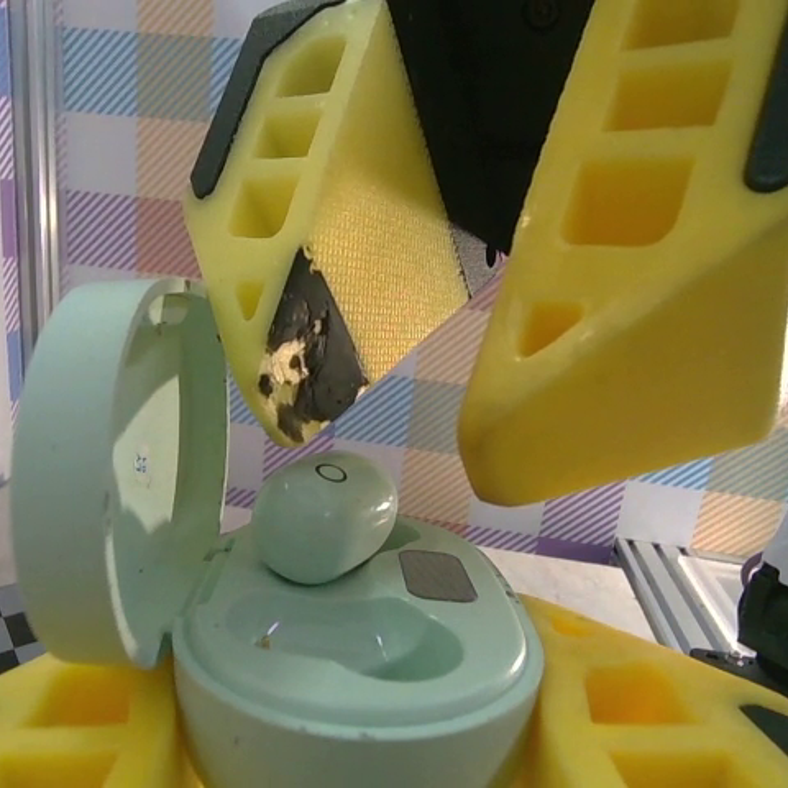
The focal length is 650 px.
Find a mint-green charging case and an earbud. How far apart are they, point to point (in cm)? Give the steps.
Mint-green charging case: pixel (279, 664), depth ~ 5.7 cm
Earbud: pixel (325, 509), depth ~ 7.7 cm
Difference across the image ~ 1.1 cm
Depth difference = 7.7 - 5.7 = 2.0 cm
Straight-line distance = sqrt(difference across the image**2 + depth difference**2) = sqrt(1.1**2 + 2.0**2) = 2.3 cm
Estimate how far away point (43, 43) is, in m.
0.711
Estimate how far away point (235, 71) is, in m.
0.101
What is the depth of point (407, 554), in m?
0.083
